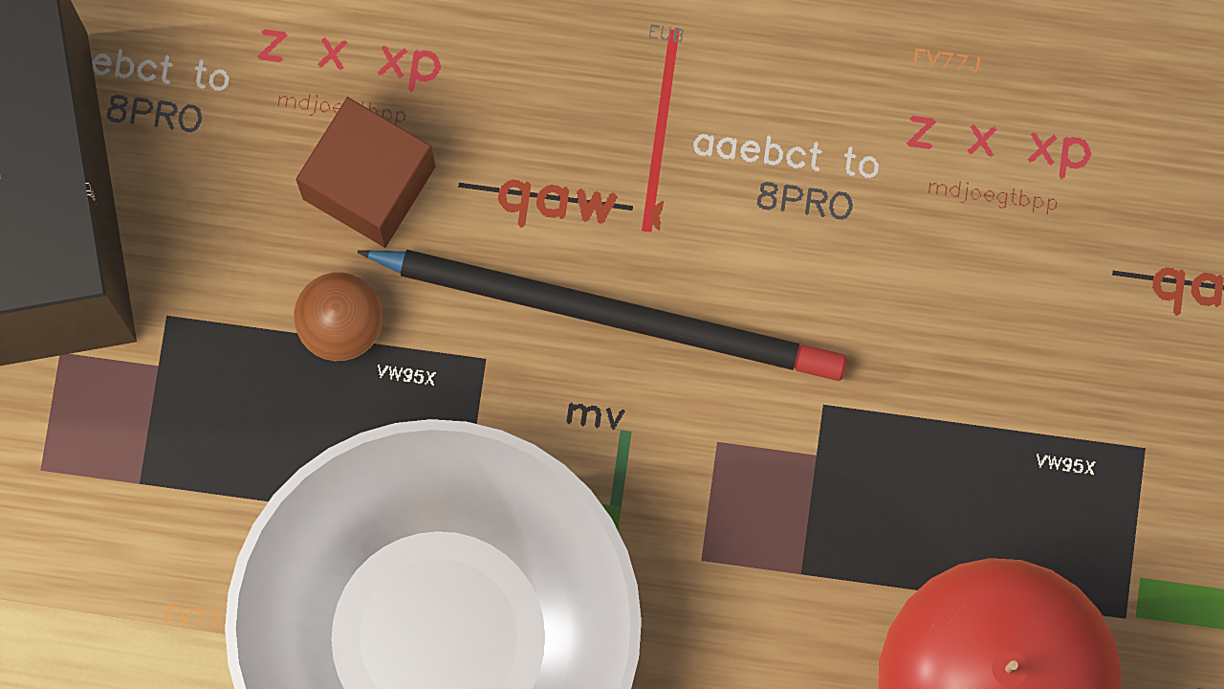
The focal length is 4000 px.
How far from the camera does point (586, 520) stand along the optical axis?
1.143 meters

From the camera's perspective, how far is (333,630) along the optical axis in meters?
1.163

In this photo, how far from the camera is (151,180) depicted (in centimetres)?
119.2

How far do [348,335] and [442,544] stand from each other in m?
0.067

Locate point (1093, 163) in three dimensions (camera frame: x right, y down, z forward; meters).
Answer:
(0.144, -0.054, 1.193)

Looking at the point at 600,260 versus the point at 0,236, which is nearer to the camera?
the point at 0,236

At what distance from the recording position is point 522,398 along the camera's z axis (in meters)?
1.180

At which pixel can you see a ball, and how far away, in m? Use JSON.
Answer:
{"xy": [338, 316], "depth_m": 1.158}

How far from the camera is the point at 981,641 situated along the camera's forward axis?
3.624ft

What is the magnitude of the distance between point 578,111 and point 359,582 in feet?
0.511

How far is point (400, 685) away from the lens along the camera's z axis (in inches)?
45.70

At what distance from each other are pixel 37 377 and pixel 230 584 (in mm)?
98

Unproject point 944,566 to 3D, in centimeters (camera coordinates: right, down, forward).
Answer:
(9.7, 6.5, 117.1)

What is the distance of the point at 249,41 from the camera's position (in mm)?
1200

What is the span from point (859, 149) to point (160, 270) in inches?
8.32

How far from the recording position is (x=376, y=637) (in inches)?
45.80
